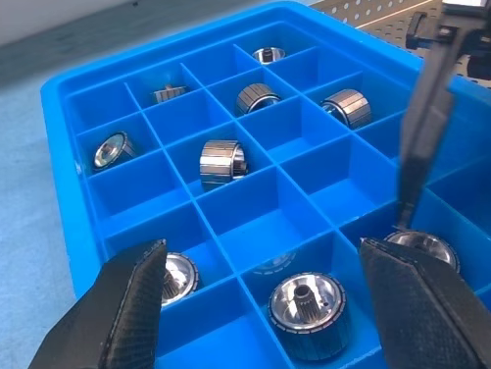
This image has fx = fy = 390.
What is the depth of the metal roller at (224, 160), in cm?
24.6
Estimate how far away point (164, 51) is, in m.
0.324
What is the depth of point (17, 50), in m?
0.526
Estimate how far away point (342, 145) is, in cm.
23.3
